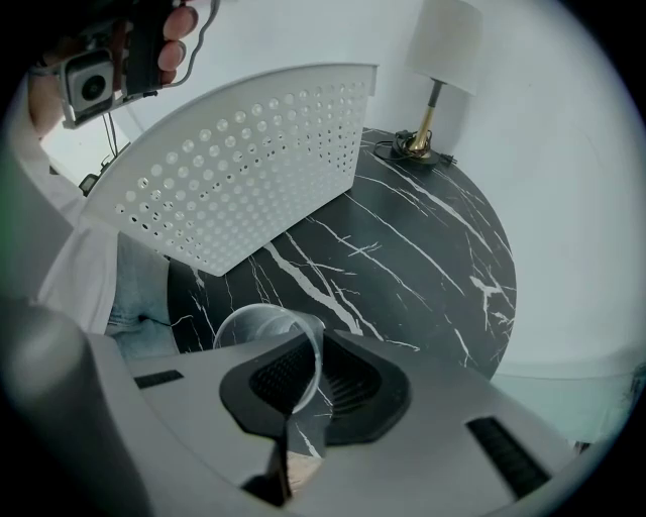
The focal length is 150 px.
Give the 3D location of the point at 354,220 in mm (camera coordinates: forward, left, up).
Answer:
(263, -53, 62)

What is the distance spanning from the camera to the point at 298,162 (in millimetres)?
165

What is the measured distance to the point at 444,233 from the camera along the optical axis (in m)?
0.243

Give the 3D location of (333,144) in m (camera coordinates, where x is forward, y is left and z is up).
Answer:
(0.175, -0.012, 0.146)

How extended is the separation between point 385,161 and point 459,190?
0.669 feet

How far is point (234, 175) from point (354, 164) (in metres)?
0.194

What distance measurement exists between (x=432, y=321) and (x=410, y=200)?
0.751 feet

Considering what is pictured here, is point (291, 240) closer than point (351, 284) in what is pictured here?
No

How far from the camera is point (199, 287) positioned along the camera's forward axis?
0.226 meters

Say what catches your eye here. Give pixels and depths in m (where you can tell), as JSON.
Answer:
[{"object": "table", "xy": [424, 263], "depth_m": 0.224}, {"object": "basket", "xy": [252, 162], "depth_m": 0.129}, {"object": "lamp", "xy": [444, 61]}]

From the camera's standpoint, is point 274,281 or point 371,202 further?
point 371,202

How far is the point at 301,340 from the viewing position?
0.083m

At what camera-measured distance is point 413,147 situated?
11.84 inches

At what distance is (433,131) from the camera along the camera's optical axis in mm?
319

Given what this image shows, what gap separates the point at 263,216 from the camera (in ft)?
0.646

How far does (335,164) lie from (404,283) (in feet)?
0.674

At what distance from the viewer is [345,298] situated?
21.0 cm
